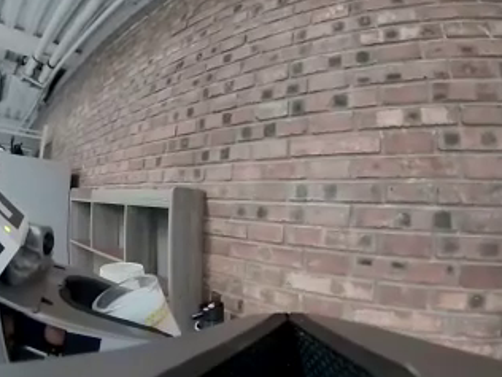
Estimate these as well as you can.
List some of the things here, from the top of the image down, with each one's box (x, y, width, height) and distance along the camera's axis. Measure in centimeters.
1. gray wooden shelf: [70, 188, 133, 144], 83.3 cm
2. white bucket: [98, 262, 47, 21], 50.5 cm
3. white bucket: [92, 275, 89, 61], 14.8 cm

